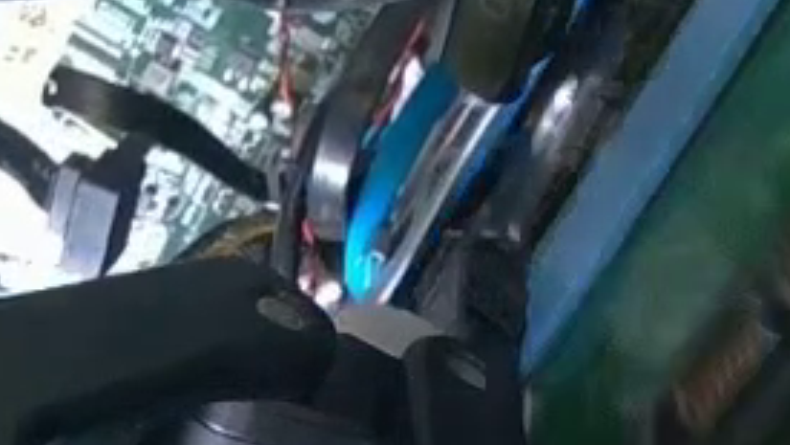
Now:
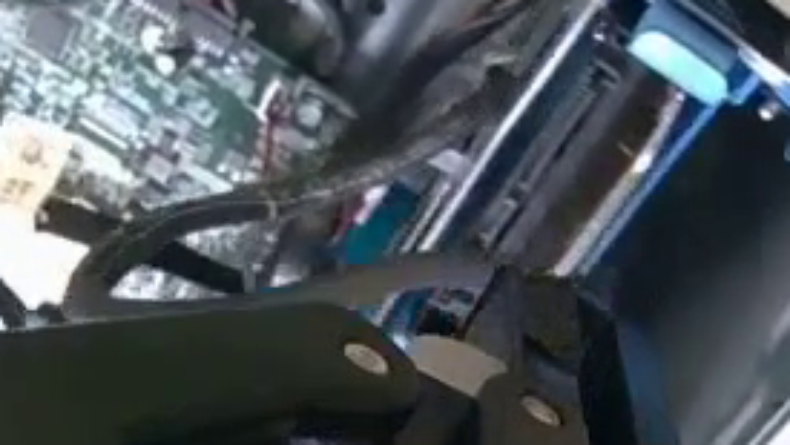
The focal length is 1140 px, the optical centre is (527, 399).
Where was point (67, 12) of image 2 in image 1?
out of view
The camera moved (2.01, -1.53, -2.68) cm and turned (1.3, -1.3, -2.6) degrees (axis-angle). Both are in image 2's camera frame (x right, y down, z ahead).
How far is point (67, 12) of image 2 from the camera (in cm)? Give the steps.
Same point in image 1: out of view, so can't triangulate
Depth by eye ≈ 31.2 cm
